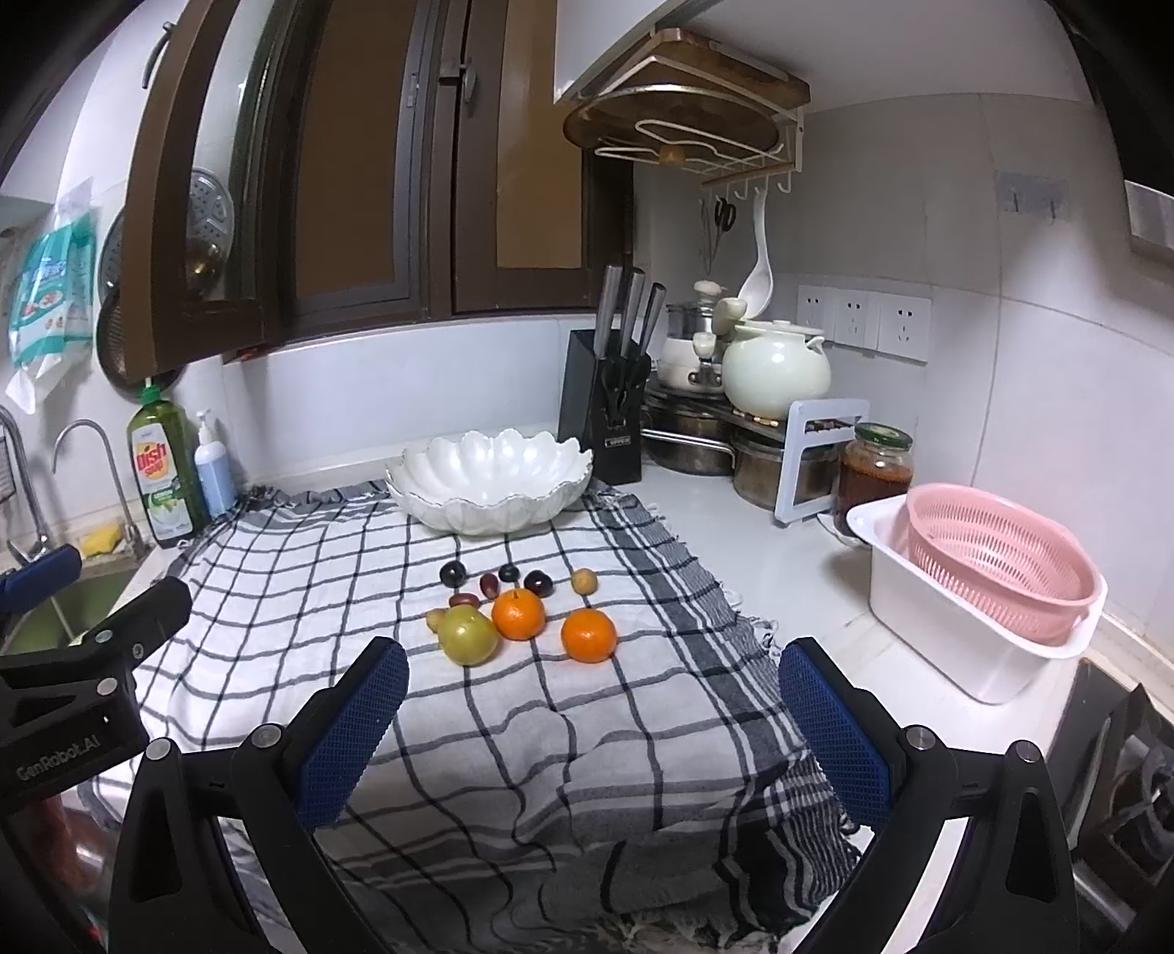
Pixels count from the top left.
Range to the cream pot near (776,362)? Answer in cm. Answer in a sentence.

In camera coordinates, the cream pot near (776,362) has a depth of 52.1 centimeters.

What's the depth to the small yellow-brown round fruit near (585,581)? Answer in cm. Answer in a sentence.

Seen from the camera, the small yellow-brown round fruit near (585,581) lies at a depth of 43.4 centimeters.

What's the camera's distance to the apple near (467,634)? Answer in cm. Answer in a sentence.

The distance between the lens and the apple near (467,634) is 33.1 centimeters.

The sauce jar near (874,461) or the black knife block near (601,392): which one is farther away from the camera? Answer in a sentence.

Given the sauce jar near (874,461) and the black knife block near (601,392), the farther one from the lens is the black knife block.

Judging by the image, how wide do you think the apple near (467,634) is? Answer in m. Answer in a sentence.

To grasp the apple near (467,634), the gripper must open about 0.048 meters.

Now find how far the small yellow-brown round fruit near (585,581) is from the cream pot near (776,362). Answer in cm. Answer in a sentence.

The cream pot near (776,362) and the small yellow-brown round fruit near (585,581) are 35.9 centimeters apart.

